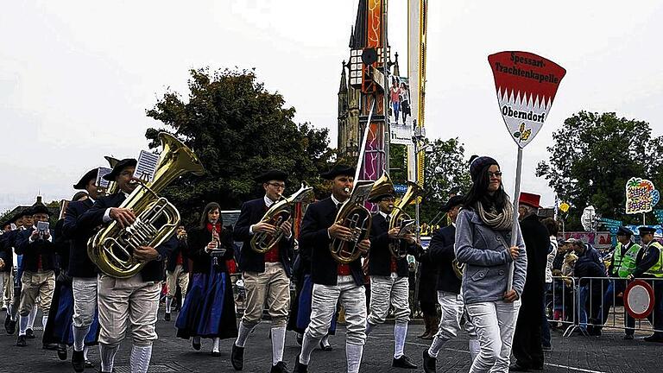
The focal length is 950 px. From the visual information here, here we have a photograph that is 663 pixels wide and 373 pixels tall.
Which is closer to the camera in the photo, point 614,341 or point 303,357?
point 303,357

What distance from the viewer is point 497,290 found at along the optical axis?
7043mm

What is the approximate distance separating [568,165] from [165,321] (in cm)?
6102

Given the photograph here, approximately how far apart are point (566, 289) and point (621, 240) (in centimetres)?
165

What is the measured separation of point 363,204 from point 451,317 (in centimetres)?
184

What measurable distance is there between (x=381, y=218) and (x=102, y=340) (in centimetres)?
405

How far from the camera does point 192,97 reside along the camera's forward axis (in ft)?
131

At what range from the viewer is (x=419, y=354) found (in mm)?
12891

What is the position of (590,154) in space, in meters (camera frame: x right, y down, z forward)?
(20.07, -2.45, 73.81)

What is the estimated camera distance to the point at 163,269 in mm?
8523

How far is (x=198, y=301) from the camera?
1255 cm

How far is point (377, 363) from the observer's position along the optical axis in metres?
11.6

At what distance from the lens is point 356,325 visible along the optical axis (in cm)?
878

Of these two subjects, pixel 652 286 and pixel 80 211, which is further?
pixel 652 286

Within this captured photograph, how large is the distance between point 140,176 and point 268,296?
3.06m

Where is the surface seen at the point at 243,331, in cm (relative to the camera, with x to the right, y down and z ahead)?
(-97, 161, 1053)

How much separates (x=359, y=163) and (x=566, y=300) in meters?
8.18

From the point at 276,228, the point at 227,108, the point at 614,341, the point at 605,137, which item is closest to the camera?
the point at 276,228

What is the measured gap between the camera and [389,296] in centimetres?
1134

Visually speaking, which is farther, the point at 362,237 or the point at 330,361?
the point at 330,361

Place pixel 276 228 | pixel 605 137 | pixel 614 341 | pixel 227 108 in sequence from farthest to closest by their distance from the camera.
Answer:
pixel 605 137
pixel 227 108
pixel 614 341
pixel 276 228

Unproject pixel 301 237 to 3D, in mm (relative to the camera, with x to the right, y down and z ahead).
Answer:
(-288, 496, 9180)

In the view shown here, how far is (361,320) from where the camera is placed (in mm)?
8820
